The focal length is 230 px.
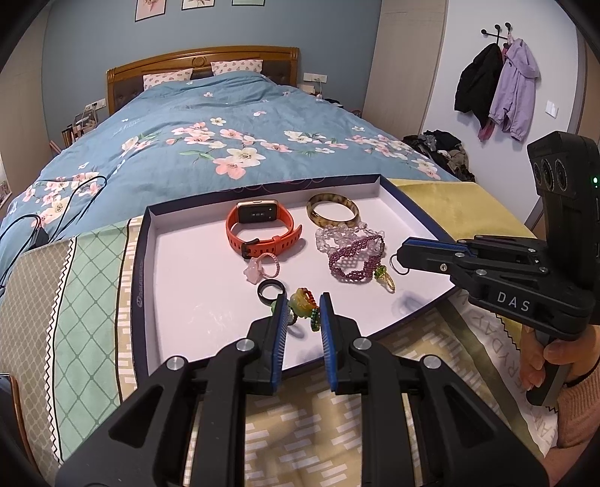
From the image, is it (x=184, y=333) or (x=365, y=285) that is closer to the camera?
(x=184, y=333)

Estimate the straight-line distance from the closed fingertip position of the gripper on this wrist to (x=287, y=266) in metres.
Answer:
0.08

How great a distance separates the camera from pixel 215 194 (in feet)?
0.75

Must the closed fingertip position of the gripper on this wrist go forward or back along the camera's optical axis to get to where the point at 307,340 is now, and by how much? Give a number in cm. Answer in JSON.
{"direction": "forward", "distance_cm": 2.7}

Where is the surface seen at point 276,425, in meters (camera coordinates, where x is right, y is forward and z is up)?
(-0.016, 0.110, -0.115)

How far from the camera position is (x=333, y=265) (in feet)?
0.67

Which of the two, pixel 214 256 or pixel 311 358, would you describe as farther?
pixel 214 256

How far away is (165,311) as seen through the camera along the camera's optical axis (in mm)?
155

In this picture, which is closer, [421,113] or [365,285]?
[365,285]

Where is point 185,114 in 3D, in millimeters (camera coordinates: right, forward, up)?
(-468, 733, 511)

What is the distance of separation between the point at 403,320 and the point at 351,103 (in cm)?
272.3

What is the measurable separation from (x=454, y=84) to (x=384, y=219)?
186.0 cm

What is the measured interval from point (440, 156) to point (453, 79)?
739 millimetres

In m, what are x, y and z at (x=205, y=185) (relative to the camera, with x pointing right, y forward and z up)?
(-0.182, 0.402, 0.106)

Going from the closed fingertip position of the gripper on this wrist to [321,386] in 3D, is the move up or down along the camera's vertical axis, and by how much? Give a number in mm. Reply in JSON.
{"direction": "down", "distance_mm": 62}

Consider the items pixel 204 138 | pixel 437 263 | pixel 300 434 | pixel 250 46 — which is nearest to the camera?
pixel 300 434

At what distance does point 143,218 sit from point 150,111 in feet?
4.14

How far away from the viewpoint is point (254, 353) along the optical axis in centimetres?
7.6

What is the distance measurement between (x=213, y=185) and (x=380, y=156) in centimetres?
52.9

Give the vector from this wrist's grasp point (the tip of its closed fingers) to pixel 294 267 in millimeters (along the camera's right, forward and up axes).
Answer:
(-7, 76, 12)

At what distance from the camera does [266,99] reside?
135.2 cm

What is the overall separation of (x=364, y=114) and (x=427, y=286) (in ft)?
8.86

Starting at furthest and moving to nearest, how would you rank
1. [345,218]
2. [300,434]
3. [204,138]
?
[204,138] → [345,218] → [300,434]

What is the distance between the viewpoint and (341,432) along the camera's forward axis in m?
0.11

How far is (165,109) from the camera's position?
31.82 inches

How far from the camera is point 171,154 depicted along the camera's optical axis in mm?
445

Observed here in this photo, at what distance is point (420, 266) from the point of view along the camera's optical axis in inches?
5.96
